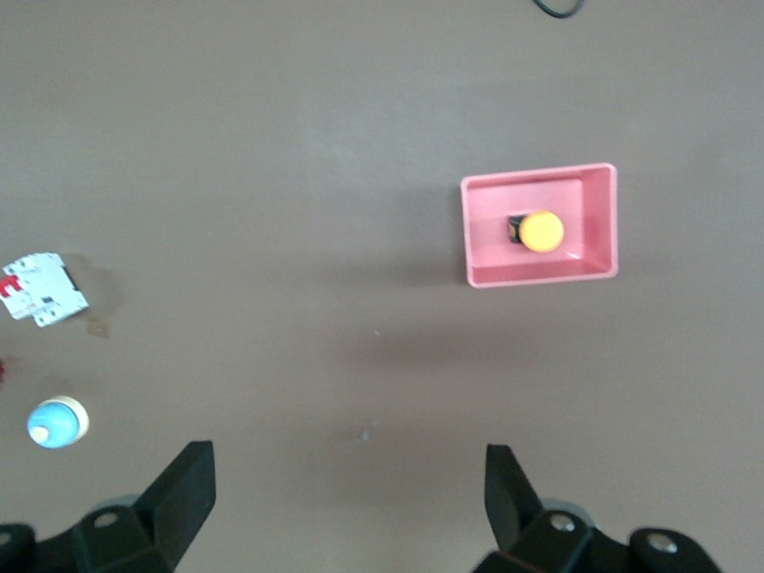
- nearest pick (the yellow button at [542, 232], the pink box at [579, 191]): yellow button
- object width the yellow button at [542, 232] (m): 0.041
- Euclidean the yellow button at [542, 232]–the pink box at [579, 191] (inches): 4.2
